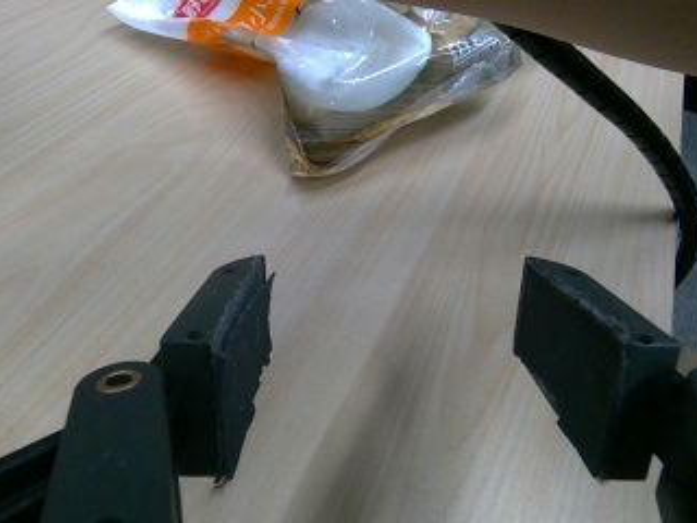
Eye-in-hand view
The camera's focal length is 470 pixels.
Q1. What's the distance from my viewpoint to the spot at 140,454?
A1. Approximately 5.4 centimeters.

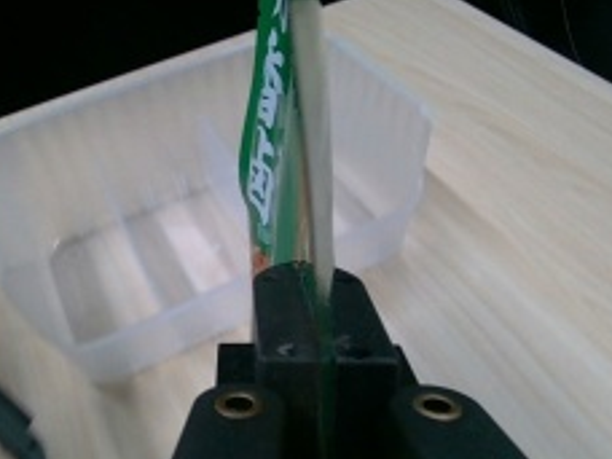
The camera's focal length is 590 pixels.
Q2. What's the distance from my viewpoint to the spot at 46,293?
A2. Approximately 34.5 centimeters.

